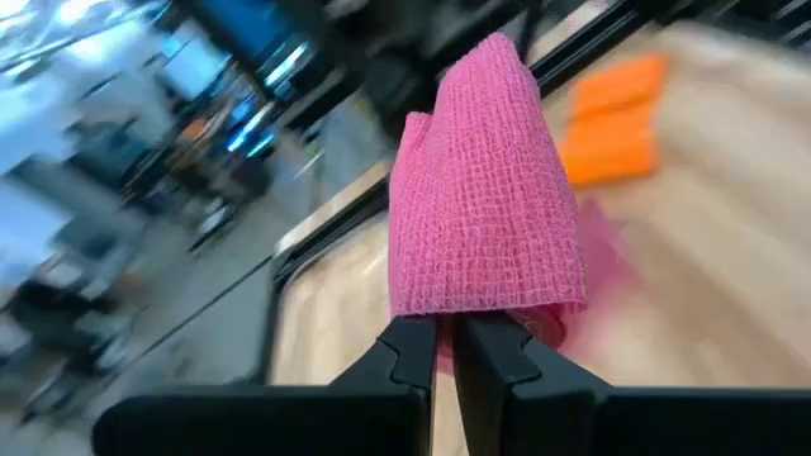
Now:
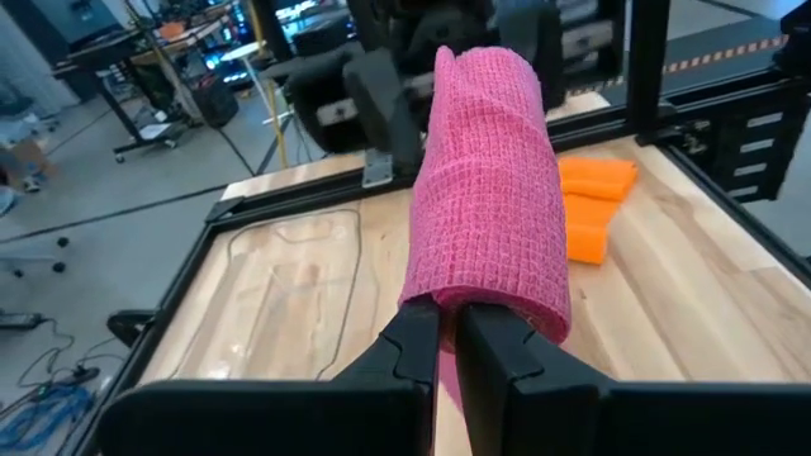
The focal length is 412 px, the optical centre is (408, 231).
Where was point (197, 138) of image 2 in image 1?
[245, 215]
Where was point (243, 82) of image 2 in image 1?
[268, 148]
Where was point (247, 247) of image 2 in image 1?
[312, 289]
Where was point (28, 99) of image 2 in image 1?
[109, 241]
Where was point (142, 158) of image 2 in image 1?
[211, 249]
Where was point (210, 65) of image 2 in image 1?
[235, 145]
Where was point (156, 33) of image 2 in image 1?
[182, 137]
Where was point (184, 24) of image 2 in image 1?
[203, 118]
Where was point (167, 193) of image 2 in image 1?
[243, 270]
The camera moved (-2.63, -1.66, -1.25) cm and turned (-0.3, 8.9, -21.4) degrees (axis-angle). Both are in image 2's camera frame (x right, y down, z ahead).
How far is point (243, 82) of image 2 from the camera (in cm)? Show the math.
In image 1: (268, 148)
Lens distortion: small
Without the rotation = (268, 148) rotated by (0.3, -8.9, 21.4) degrees = (238, 80)
Parallax in x = 238 − 243 = -5 px, too small to triangulate
Depth by eye ≈ 435.7 cm
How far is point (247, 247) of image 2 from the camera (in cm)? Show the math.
In image 1: (312, 289)
Lens distortion: small
Without the rotation = (312, 289) rotated by (0.3, -8.9, 21.4) degrees = (228, 237)
Parallax in x = 228 − 247 = -19 px
Pixels from centre = 228 − 408 = -180 px
Depth = (focal length × move right − pixels from centre × move ahead) / parallax = (412 × (-2.63) − (-180) × (-1.25)) / (-19) = (-1083.56 − 225) / (-19) = -1308.56 / (-19) = 68.9 cm
